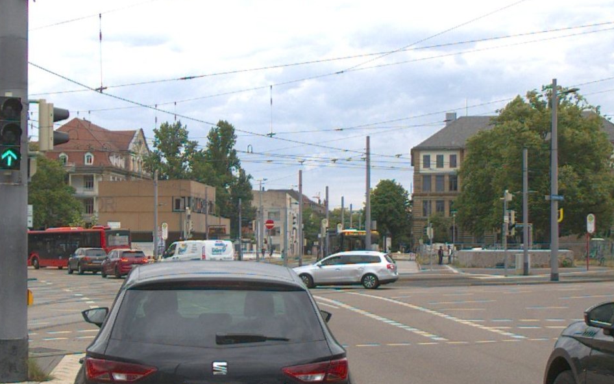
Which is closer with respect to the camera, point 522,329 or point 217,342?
point 217,342

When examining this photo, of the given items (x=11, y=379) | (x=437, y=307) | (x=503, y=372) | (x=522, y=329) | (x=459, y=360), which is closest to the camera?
(x=11, y=379)

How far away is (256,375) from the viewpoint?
5.60 metres

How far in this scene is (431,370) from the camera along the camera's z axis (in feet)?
46.9

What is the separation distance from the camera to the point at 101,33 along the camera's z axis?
2721 cm

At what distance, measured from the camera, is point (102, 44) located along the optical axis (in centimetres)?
2724

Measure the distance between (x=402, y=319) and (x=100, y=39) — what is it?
10.5 meters

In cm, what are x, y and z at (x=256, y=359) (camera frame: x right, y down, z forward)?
(-28, 87, 568)

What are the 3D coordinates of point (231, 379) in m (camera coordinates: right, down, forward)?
(-0.41, 0.96, 5.63)

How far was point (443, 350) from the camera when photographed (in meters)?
17.5

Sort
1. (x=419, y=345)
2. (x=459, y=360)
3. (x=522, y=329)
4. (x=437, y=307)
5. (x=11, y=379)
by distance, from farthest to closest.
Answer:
(x=437, y=307) > (x=522, y=329) > (x=419, y=345) > (x=459, y=360) > (x=11, y=379)

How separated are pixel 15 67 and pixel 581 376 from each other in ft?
25.0

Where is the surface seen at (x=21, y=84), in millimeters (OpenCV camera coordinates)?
(-3345, -1207, 12135)

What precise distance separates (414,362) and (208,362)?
10134mm

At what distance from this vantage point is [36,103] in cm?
1226

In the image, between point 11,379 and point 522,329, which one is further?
point 522,329

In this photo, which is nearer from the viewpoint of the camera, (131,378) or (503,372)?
(131,378)

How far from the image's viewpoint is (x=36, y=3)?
12536mm

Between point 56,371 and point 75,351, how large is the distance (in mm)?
2346

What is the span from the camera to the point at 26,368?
11986 mm

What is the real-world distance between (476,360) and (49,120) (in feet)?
24.4

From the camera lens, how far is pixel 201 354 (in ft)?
18.4

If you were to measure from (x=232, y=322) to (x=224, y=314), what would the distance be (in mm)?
80
